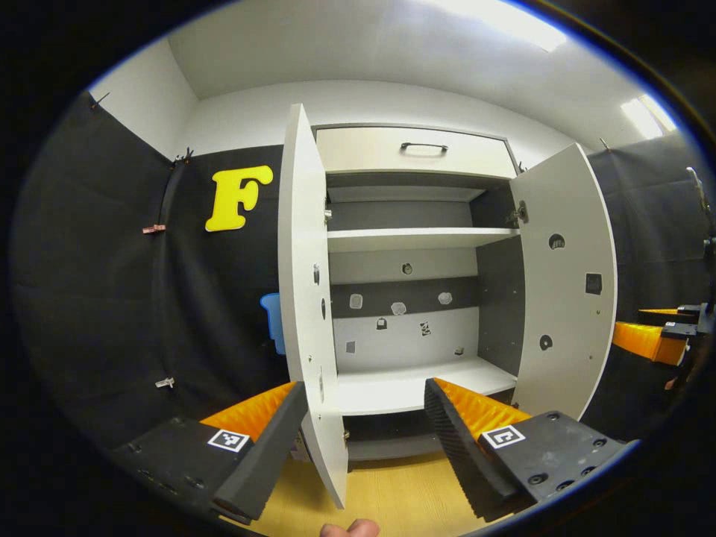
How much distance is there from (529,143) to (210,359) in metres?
2.109

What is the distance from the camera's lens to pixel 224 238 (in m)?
0.795

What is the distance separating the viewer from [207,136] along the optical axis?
83.7cm

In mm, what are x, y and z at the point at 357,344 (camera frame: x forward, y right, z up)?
(698, -2, -267)

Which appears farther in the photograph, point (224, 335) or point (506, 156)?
point (224, 335)

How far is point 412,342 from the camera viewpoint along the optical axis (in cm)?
70.1

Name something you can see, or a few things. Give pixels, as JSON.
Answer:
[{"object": "double-door shoe cabinet", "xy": [408, 239]}]

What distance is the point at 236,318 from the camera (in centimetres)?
77.9

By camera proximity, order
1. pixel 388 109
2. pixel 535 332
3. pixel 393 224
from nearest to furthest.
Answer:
1. pixel 535 332
2. pixel 393 224
3. pixel 388 109

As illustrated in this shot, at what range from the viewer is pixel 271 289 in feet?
2.597

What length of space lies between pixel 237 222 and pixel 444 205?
0.735 m

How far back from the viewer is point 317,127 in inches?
17.99

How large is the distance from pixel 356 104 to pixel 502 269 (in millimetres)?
1120

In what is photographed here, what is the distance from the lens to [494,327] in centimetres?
57.6

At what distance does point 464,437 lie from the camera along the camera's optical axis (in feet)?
0.204

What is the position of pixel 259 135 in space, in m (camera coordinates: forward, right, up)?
(0.859, -0.447, 0.686)

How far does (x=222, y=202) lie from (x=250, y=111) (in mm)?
621

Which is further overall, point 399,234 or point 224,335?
point 224,335
